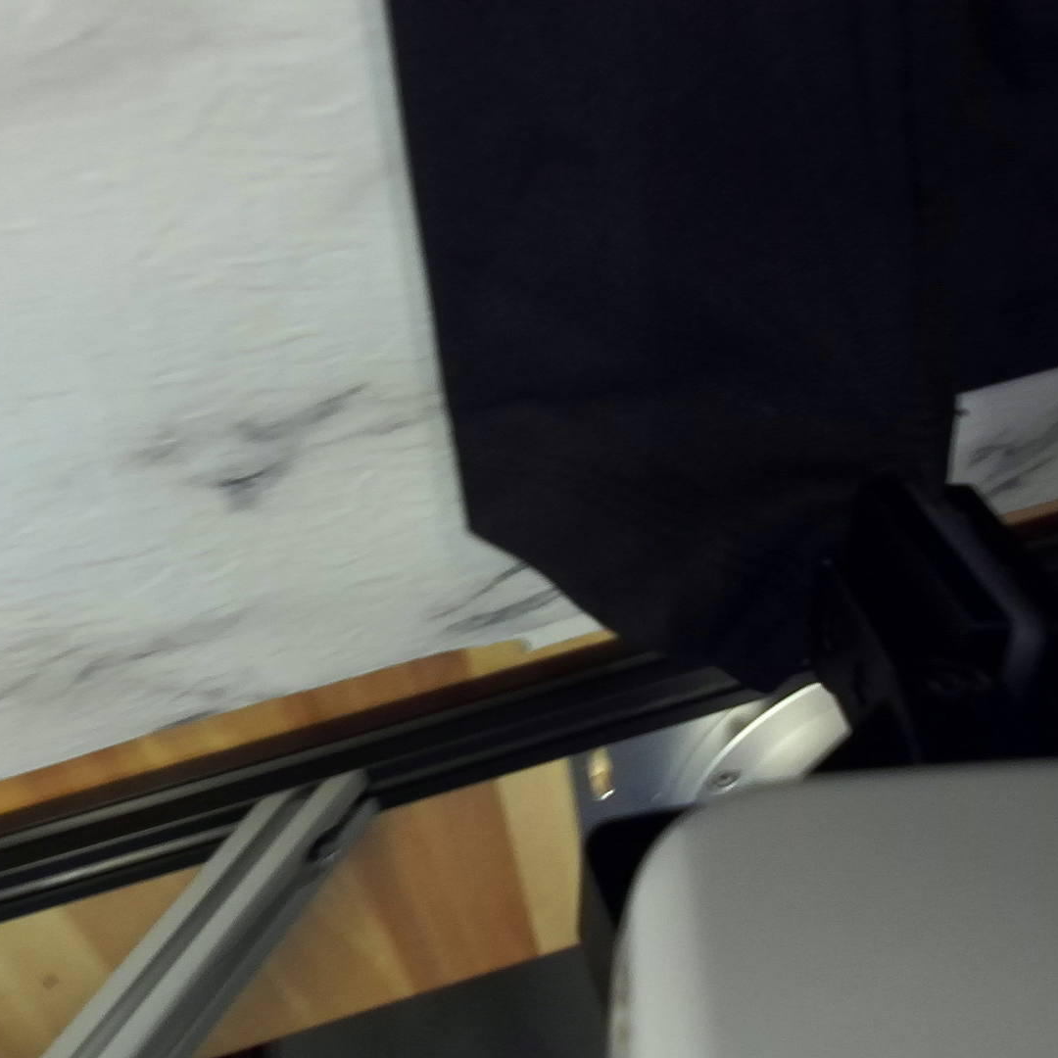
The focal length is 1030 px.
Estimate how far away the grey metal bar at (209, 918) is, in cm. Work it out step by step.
True size ≈ 2.6 cm
Edge pixels: (181, 894), (263, 963)
Apparent size = sqrt((263 - 181)^2 + (963 - 894)^2) = 107 px
Distance from the camera = focal length * true size / apparent size = 1030 * 2.6 / 107 = 25.0 cm
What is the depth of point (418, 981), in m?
0.38
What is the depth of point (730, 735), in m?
0.32
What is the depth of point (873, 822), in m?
0.08
